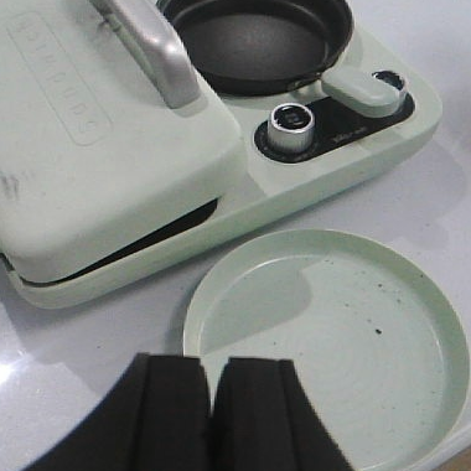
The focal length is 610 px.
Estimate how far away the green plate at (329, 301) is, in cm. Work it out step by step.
Actual size ≈ 18.4 cm
Edges: (216, 265), (459, 415)
Size in pixels = √((459 − 216)² + (415 − 265)²) = 286 px
Depth = focal length × actual size / size in pixels = 610 × 18.4 / 286 = 39.2 cm
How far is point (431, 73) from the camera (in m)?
0.590
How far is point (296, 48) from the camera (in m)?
0.519
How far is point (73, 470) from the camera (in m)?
0.078
